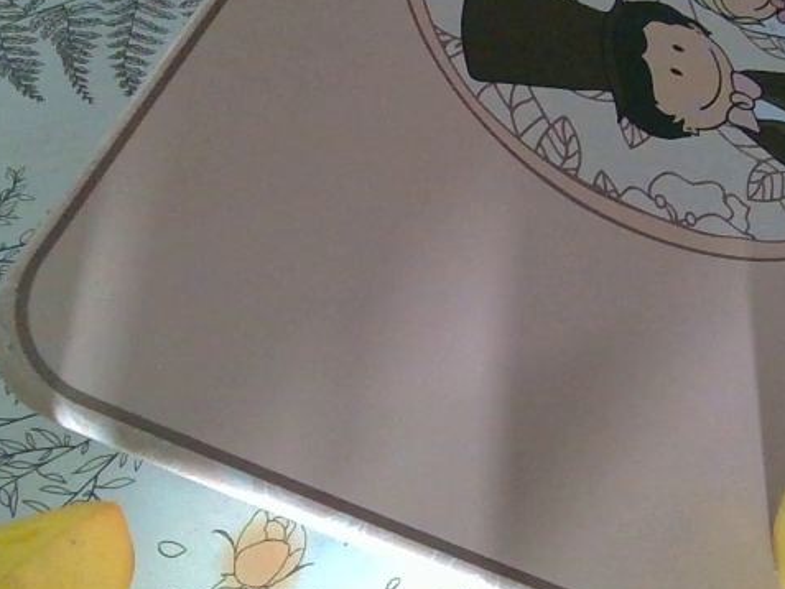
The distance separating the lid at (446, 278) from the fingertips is 0.037 meters.
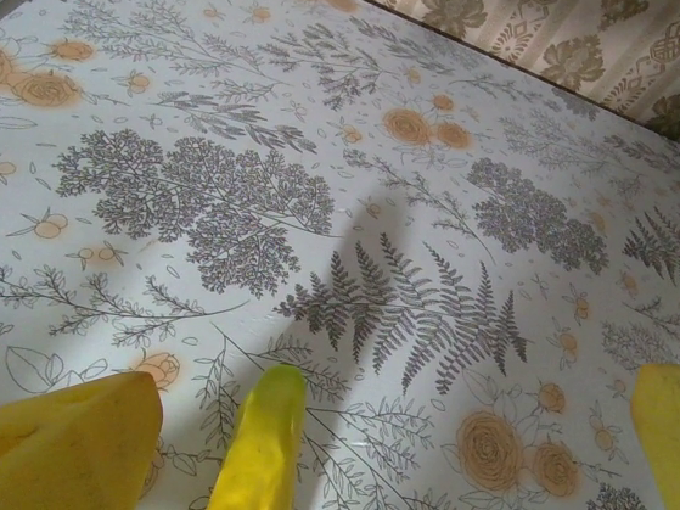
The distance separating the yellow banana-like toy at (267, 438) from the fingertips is 0.095 meters.
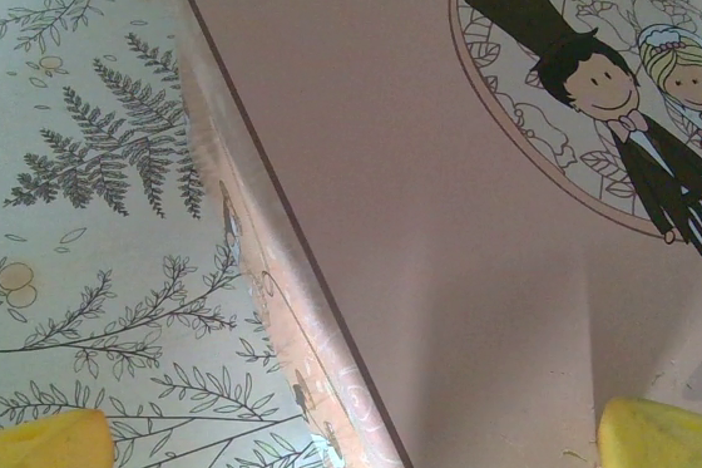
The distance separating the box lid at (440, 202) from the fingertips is 0.051 meters.
